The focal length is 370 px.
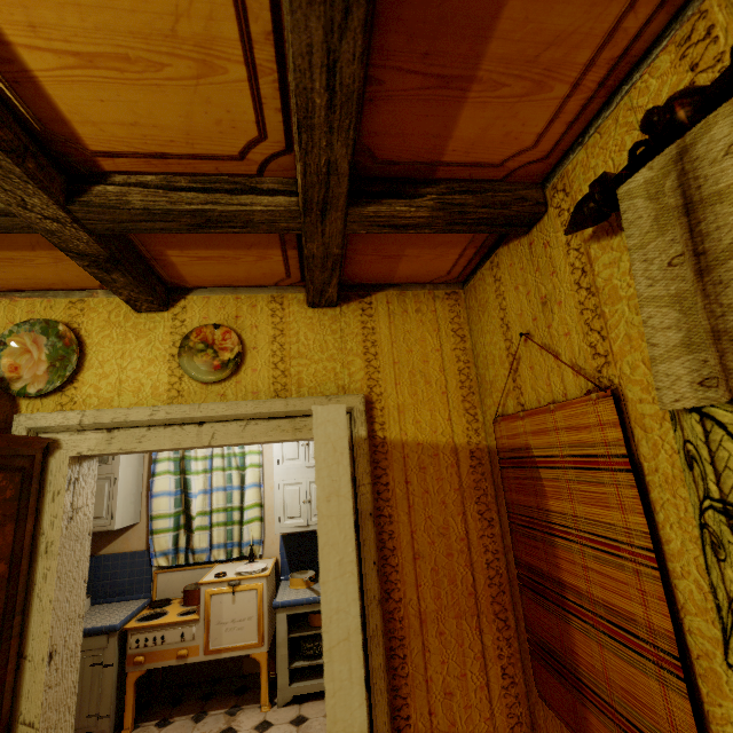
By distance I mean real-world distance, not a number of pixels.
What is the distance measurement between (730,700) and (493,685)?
108 cm

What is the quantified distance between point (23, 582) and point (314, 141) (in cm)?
194

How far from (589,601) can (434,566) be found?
0.69 meters

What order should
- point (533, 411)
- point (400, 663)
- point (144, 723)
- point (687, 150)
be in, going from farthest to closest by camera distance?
point (144, 723) → point (400, 663) → point (533, 411) → point (687, 150)

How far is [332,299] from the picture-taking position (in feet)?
6.12

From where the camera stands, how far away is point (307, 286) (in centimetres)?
172

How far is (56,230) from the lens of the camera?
1.19m

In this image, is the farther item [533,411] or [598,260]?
[533,411]

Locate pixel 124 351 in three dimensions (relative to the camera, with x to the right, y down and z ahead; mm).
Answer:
(-1170, -75, 1771)

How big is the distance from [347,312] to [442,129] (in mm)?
1022

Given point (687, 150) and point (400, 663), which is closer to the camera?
point (687, 150)

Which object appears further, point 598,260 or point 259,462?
point 259,462

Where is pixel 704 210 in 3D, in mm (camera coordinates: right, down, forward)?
(575, -266, 623)

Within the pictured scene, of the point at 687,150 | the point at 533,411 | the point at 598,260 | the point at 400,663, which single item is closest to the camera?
the point at 687,150

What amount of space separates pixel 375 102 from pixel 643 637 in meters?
1.59

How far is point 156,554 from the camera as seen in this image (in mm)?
3775

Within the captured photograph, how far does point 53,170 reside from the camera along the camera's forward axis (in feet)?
3.46

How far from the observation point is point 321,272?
62.4 inches

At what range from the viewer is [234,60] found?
33.4 inches

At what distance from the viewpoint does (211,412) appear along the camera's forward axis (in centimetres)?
168

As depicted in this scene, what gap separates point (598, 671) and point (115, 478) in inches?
155

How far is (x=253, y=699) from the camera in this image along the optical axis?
129 inches

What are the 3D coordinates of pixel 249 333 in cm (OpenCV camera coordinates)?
(-60, -17, 187)
